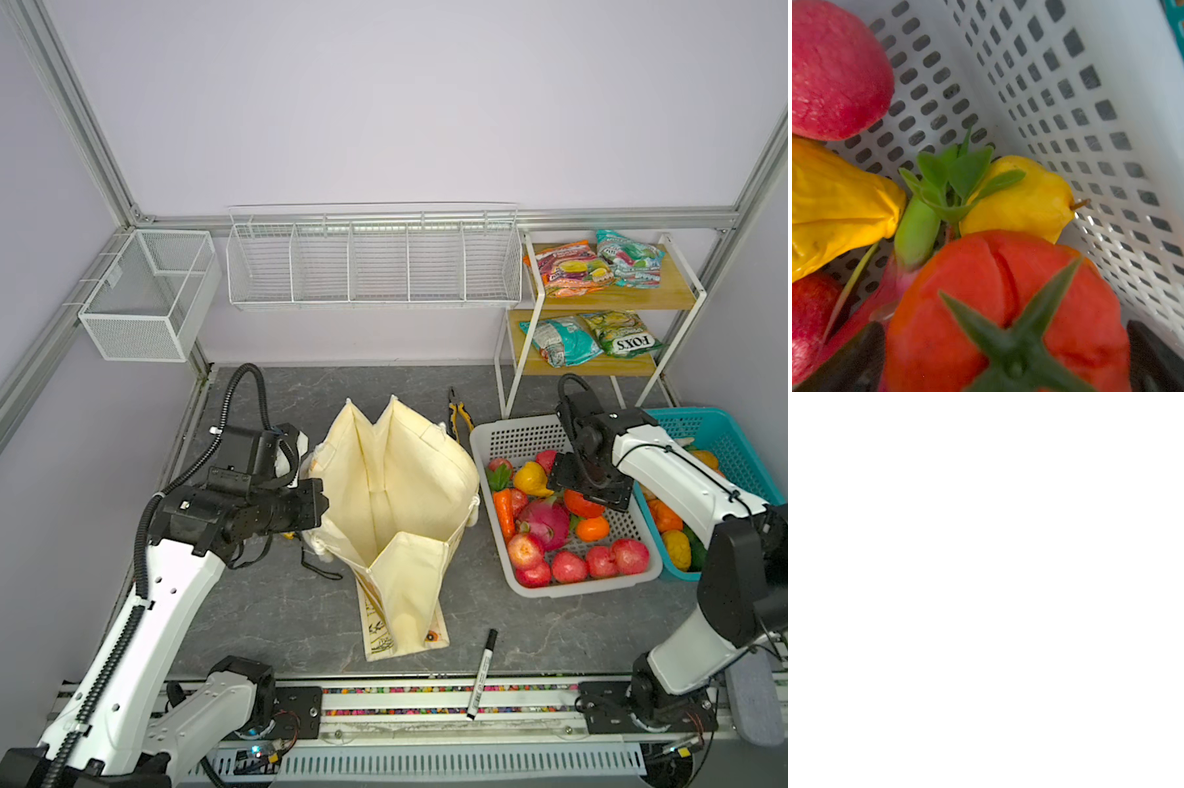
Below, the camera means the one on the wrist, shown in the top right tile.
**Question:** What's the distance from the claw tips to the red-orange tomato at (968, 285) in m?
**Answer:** 0.035

